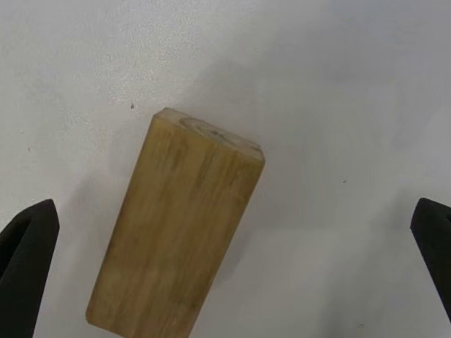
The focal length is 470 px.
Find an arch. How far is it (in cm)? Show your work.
Location: (174, 230)
Endpoints: (120, 211), (225, 253)
Size in the image = sqrt((225 - 120)^2 + (253 - 211)^2) = 113 px
Real size ≈ 2.8 cm
Depth = focal length * real size / size in the image = 470 * 2.8 / 113 = 11.6 cm
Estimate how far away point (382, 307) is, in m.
0.156
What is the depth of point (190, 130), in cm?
11.2
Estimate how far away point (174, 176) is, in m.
0.114
